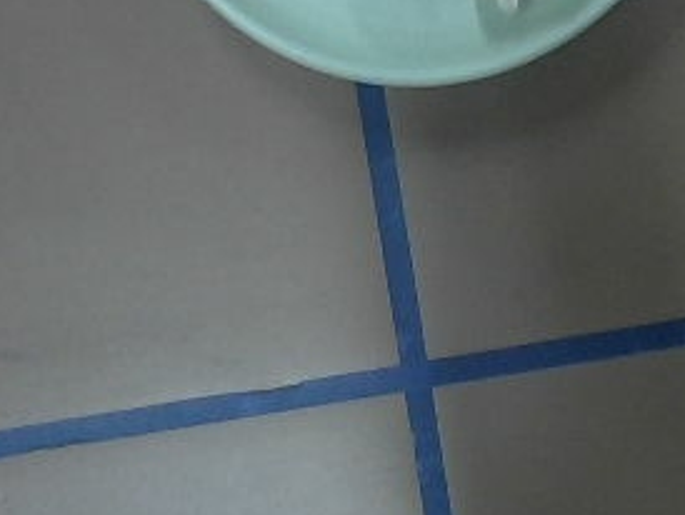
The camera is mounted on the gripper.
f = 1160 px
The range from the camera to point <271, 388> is 41.9 cm.
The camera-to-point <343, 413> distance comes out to 41.7 cm.
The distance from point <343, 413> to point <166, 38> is 14.6 cm.
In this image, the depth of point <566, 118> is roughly 40.7 cm.
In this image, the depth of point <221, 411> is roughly 42.1 cm.
